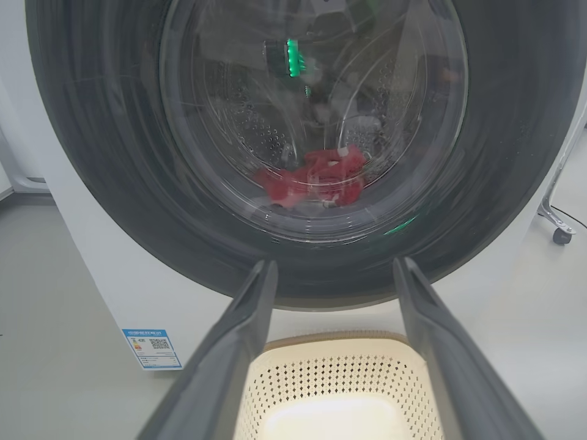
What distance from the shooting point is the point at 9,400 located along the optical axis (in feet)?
1.37

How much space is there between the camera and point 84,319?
0.54 m

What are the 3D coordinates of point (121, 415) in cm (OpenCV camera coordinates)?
(-24.1, 27.6, 42.7)

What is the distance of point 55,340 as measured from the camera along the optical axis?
1.632 feet

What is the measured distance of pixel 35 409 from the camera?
16.31 inches

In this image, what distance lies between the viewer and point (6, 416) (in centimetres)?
40.1

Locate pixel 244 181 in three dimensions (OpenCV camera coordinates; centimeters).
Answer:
(-5.4, -4.4, 35.1)

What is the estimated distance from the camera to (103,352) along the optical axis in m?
0.49

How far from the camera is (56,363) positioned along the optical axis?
1.536 feet

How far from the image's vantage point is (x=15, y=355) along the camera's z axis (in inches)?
18.36

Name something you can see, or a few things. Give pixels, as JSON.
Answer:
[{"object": "red clothes", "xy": [312, 180]}, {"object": "washing machine door", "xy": [92, 183]}]

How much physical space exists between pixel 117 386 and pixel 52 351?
121 millimetres
